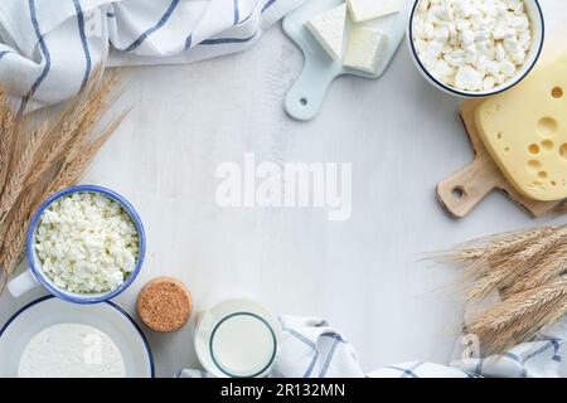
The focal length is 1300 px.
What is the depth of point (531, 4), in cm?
108.6
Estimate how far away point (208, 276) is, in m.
1.12
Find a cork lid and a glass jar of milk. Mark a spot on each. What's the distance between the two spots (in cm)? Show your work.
Cork lid: pixel (164, 304), depth ~ 107.9 cm
Glass jar of milk: pixel (237, 339), depth ~ 106.8 cm
Difference across the image ~ 6.7 cm
Depth difference = 107.9 - 106.8 = 1.1 cm
Straight-line distance = sqrt(difference across the image**2 + depth difference**2) = sqrt(6.7**2 + 1.1**2) = 6.8 cm
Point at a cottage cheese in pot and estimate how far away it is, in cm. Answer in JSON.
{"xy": [86, 243], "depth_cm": 103.1}
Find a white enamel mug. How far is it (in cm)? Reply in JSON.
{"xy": [45, 281], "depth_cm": 103.7}
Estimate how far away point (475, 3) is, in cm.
108.3
